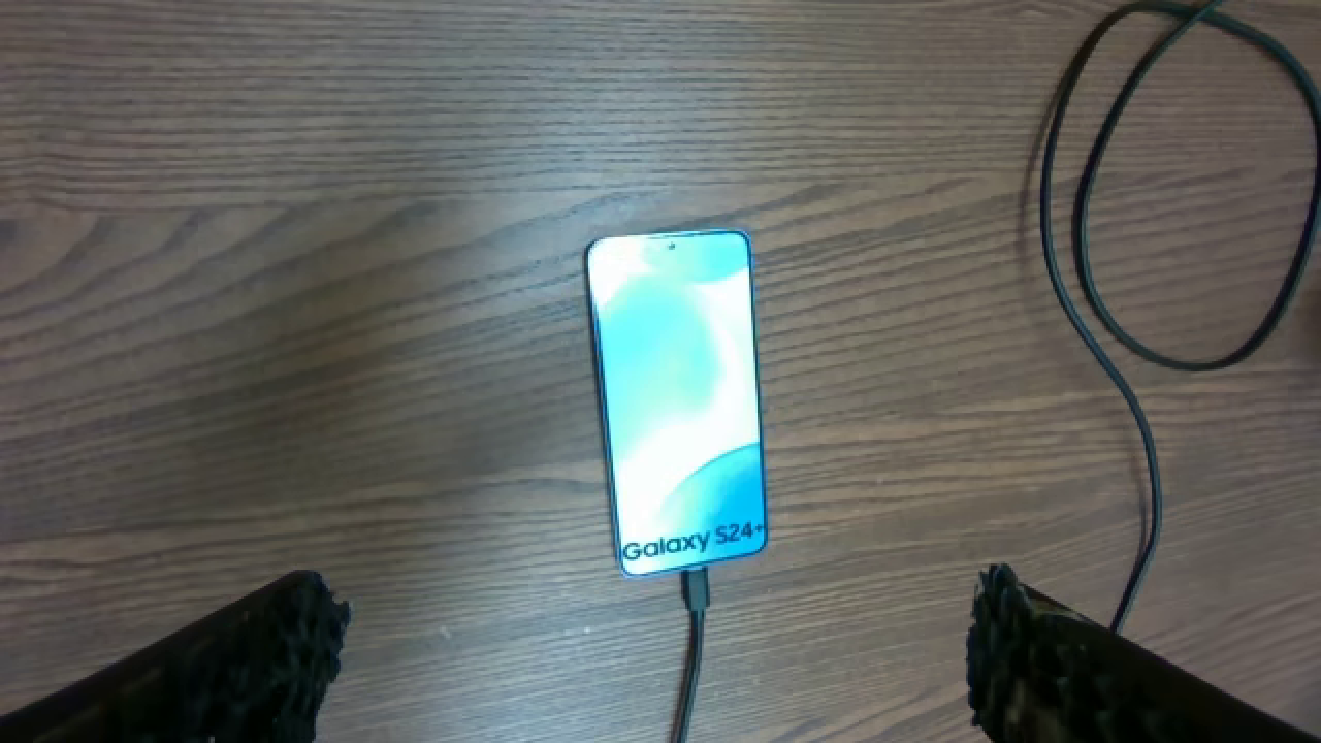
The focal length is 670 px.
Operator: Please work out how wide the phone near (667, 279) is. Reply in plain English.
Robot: The phone near (667, 279) measures 7.4 cm across.
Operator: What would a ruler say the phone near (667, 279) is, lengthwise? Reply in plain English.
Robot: The longest visible dimension of the phone near (667, 279) is 15.7 cm.
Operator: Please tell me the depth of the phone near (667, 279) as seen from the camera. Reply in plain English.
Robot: Along the camera's viewing axis, the phone near (667, 279) is 30.0 cm out.
